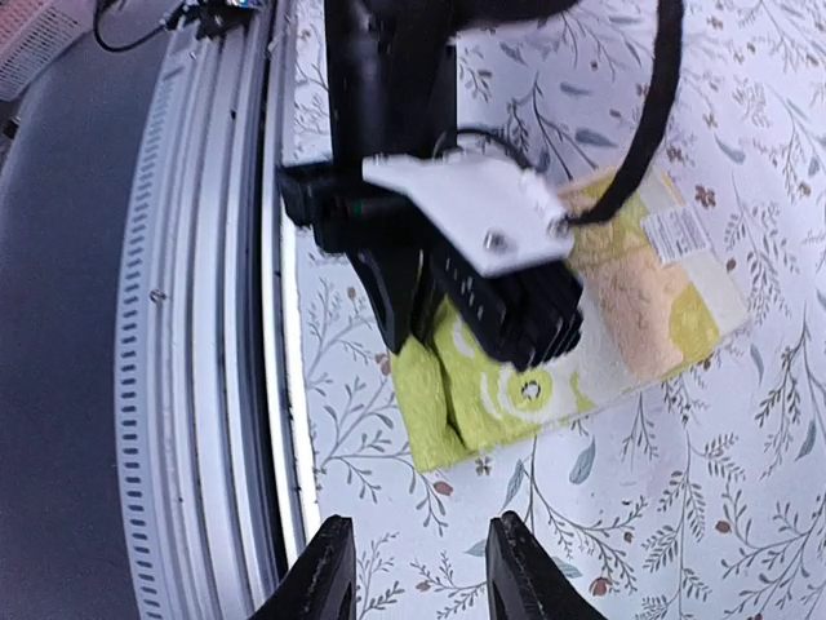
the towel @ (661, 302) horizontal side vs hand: Right.
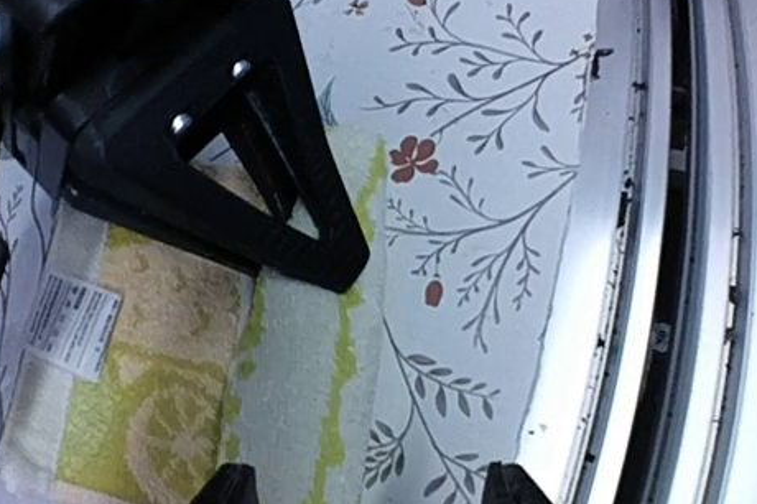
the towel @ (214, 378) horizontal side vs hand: Left.
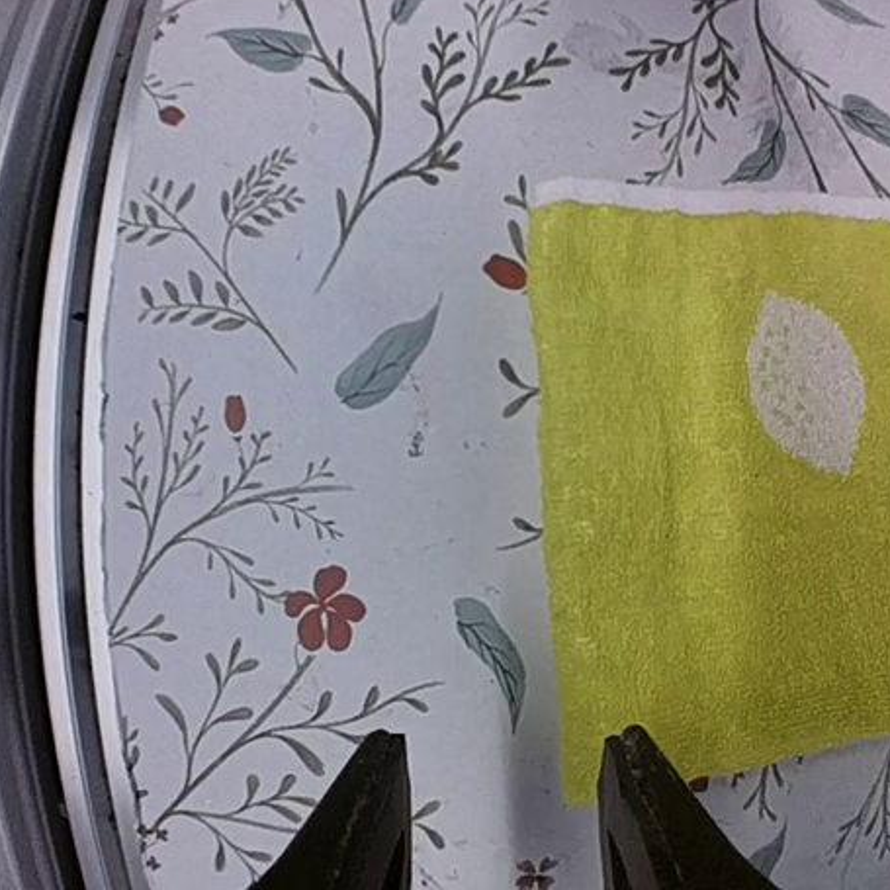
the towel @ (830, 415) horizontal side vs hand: Right.
